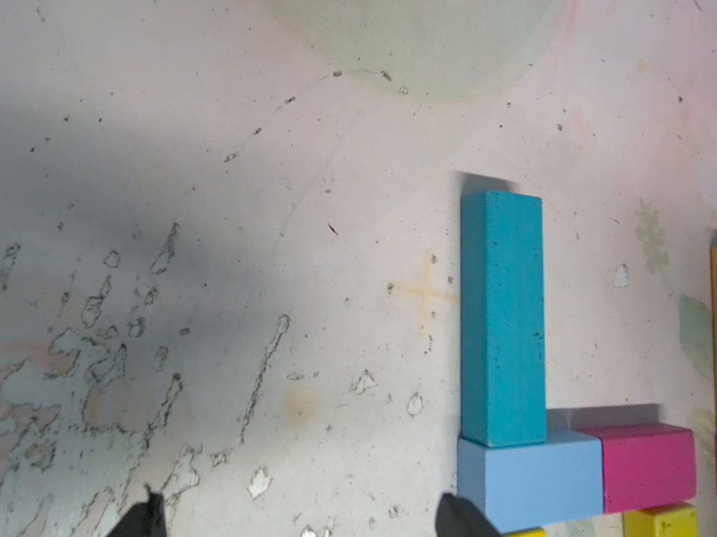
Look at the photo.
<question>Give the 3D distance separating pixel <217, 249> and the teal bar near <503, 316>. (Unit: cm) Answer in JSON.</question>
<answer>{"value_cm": 10.7}</answer>
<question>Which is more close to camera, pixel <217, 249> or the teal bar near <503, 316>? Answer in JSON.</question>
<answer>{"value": "pixel <217, 249>"}</answer>
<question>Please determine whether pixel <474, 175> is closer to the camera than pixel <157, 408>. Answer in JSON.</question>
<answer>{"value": false}</answer>
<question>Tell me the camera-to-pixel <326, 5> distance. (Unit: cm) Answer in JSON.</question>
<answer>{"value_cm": 16.2}</answer>
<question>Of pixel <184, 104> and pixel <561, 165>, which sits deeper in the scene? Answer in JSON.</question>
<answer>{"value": "pixel <561, 165>"}</answer>
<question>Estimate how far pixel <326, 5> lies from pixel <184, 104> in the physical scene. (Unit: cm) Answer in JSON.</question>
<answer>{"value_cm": 6.5}</answer>
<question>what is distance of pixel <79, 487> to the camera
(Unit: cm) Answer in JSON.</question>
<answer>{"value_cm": 12.2}</answer>
